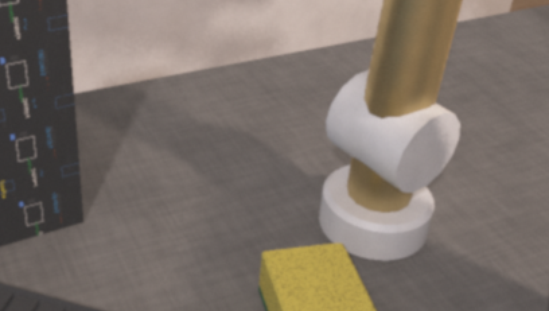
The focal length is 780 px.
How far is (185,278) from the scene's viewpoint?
22.10 inches

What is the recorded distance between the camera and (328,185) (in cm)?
60.7

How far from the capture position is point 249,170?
0.671 m

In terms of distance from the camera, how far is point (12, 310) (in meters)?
0.499

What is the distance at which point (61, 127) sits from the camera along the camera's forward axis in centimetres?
53.8

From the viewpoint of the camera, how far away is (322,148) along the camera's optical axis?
706 mm

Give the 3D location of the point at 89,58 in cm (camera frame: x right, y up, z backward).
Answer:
(-24.7, 12.9, -102.1)

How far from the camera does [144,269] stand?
56.4cm

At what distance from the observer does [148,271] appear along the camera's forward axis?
0.563m

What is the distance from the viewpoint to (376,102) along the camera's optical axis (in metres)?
0.541

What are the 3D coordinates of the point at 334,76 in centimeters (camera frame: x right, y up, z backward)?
(6.1, 8.2, -81.4)

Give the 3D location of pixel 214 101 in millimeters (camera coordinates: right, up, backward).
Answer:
(-58, 52, -756)
